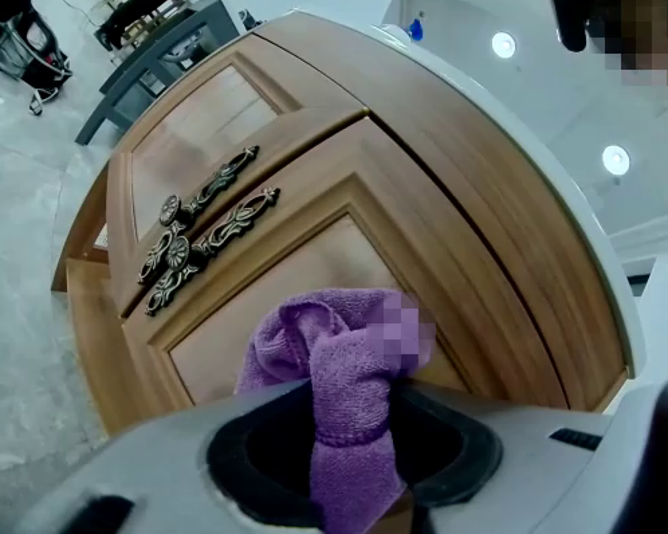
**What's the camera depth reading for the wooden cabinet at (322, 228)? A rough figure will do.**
12 cm

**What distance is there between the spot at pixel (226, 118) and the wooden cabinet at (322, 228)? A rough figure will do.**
16 cm

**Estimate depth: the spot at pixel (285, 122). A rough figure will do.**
13 cm

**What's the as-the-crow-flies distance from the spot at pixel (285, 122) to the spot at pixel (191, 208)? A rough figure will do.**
9 cm

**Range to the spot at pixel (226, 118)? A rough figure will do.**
16 cm

